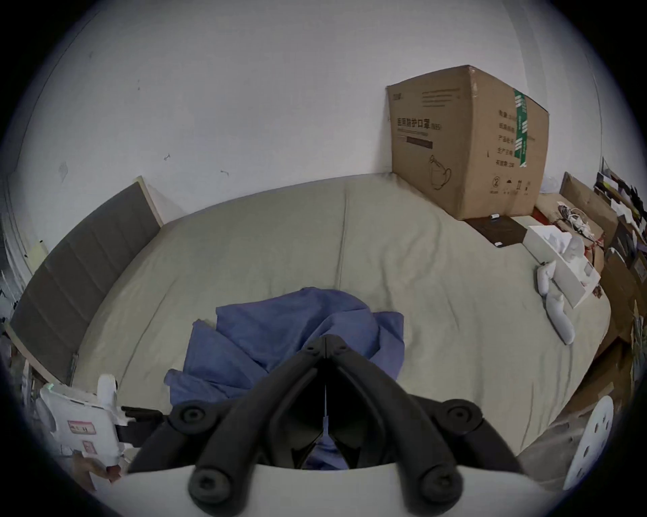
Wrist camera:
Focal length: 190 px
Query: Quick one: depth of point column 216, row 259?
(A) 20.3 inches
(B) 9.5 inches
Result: (A) 20.3 inches
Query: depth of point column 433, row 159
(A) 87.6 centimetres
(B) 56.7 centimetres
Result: (B) 56.7 centimetres
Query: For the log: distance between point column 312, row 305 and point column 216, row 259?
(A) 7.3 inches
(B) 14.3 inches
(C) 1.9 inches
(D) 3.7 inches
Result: (B) 14.3 inches
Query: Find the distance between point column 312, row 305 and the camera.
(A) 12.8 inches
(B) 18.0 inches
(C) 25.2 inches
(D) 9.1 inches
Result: (A) 12.8 inches
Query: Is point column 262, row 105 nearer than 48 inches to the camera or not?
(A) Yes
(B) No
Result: (A) Yes
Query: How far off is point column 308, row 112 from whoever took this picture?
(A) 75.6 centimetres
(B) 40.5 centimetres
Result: (A) 75.6 centimetres
